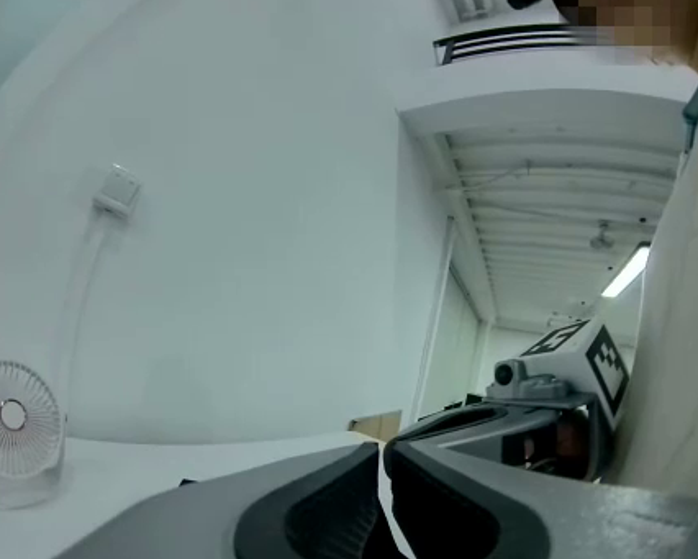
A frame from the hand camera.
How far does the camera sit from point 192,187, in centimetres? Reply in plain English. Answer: The distance between the lens and point 192,187 is 59.8 cm.
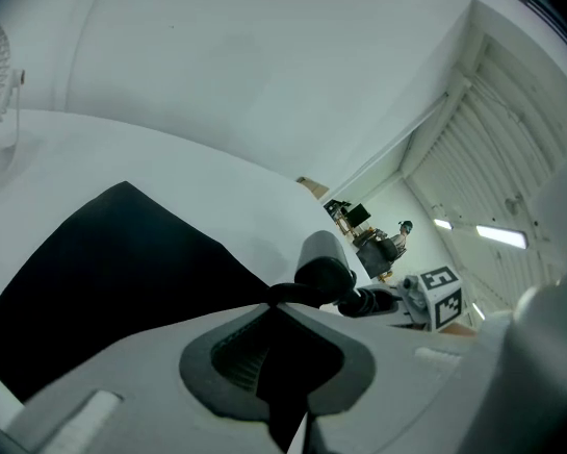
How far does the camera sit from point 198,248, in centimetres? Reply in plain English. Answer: The distance between the lens and point 198,248 is 18.8 cm.
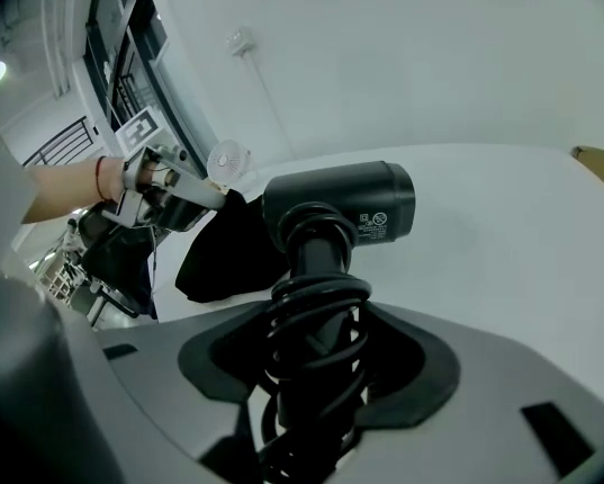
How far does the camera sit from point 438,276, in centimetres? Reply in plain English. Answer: The distance between the lens and point 438,276 is 13.0 cm.
